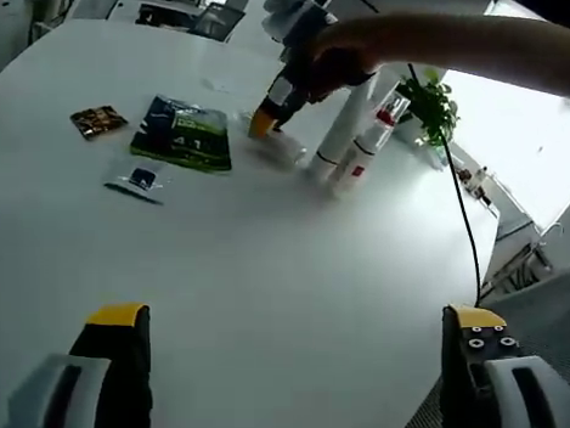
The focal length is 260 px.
Could you estimate how far point <199, 377> is from the camera? Answer in a sentence. -> Seen from the camera, point <199, 377> lies at a depth of 12.7 centimeters.
Could you estimate how far the white tabletop at pixel <269, 304> is from the camera? Answer in a sentence. -> Seen from the camera, the white tabletop at pixel <269, 304> lies at a depth of 18.9 centimeters.
Could you estimate how far the green plant at pixel <429, 106> is from the camera? Answer in a sentence. -> Seen from the camera, the green plant at pixel <429, 106> lies at a depth of 86.8 centimeters.
Could you estimate how far point <351, 130> is from the camera? Answer in a sentence. -> Seen from the camera, point <351, 130> lies at a depth of 31.8 centimeters.
Could you estimate how far point <165, 123> is from the camera? Answer in a sentence. -> Seen from the camera, point <165, 123> lies at a depth of 28.7 centimeters.
Could you estimate how far point <198, 320> is from the camera? Answer in a sentence. -> Seen from the camera, point <198, 320> lies at a depth of 15.5 centimeters.
